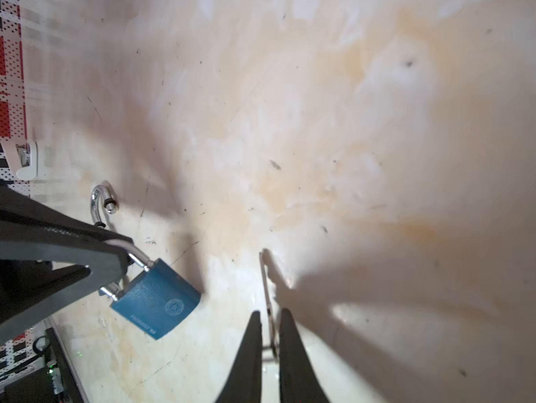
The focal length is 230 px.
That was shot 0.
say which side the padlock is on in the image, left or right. Left
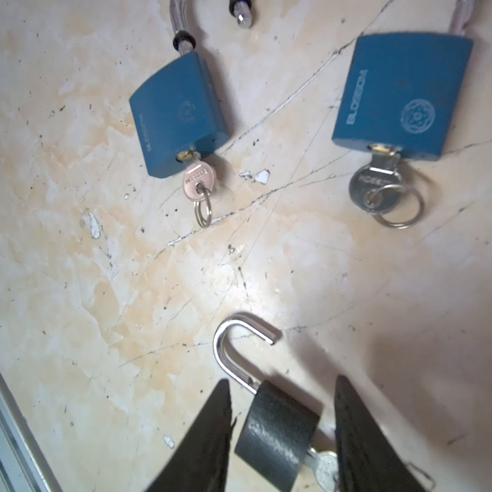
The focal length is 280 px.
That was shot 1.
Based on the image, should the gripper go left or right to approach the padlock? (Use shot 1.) Right
